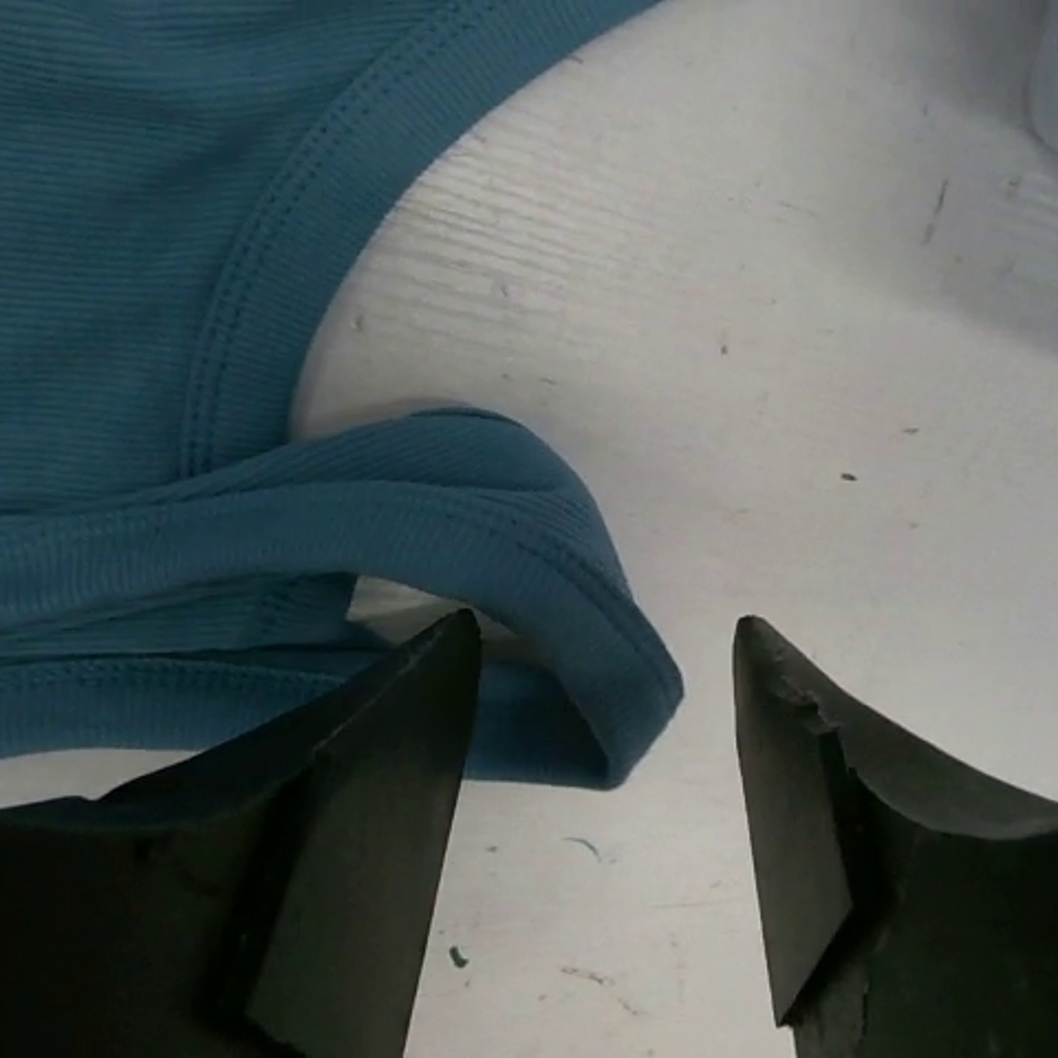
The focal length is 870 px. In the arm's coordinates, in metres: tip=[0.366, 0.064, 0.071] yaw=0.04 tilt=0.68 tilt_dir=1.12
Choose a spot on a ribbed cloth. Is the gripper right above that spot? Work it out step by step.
Ribbed cloth: pixel (166, 175)
Spot straight below the gripper: (572, 600)
Offset right in the image ≈ -0.064 m
Offset up in the image ≈ 0.078 m
Image right, in the arm's axes = (cos(yaw), sin(yaw)) = (cos(0.04), sin(0.04)) = (0.999, 0.040)
Image up, in the arm's axes = (-sin(yaw), cos(yaw)) = (-0.040, 0.999)
Move = offset right × image right + offset up × image up = -0.064 × (0.999, 0.040) + 0.078 × (-0.040, 0.999) = (-0.067, 0.075) m
New position = tip + move = (0.366, 0.064) + (-0.067, 0.075) = (0.299, 0.139) m
Length of the move = √((-0.067)² + 0.075²) = 0.101 m
Lined up (within 0.02 m)? 0.101 ≥ 0.02, so no
